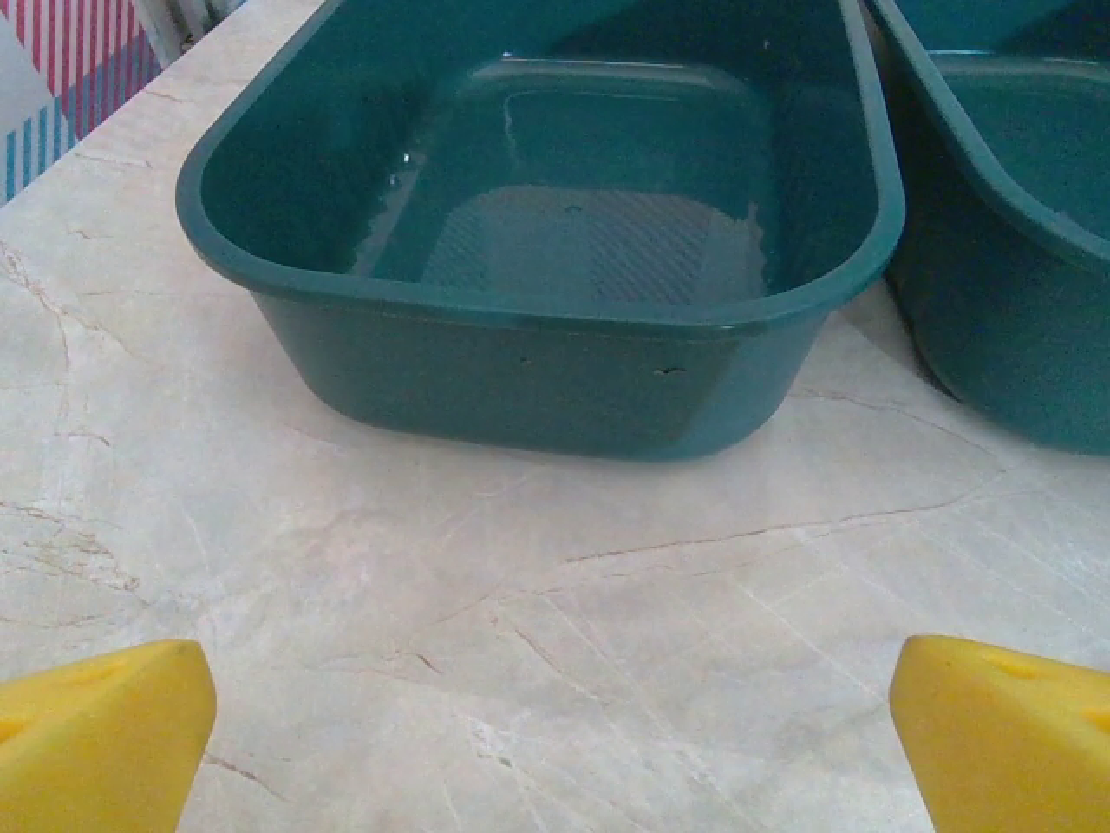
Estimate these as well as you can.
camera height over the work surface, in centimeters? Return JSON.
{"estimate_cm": 15.2}
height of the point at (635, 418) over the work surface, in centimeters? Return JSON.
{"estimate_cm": 2.9}
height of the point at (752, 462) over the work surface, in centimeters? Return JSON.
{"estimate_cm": 0.0}
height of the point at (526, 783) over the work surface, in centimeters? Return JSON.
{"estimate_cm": 0.0}
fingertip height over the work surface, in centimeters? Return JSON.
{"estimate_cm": 5.7}
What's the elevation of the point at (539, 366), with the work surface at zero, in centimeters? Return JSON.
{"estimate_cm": 4.6}
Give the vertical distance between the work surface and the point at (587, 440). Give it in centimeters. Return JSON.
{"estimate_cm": 1.7}
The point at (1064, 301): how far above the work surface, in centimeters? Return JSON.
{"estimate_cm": 5.2}
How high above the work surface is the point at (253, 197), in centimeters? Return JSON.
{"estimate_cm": 5.0}
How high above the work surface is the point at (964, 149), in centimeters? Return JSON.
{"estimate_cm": 6.6}
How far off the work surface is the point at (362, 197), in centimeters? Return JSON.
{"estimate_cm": 1.6}
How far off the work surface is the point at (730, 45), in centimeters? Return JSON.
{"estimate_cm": 2.2}
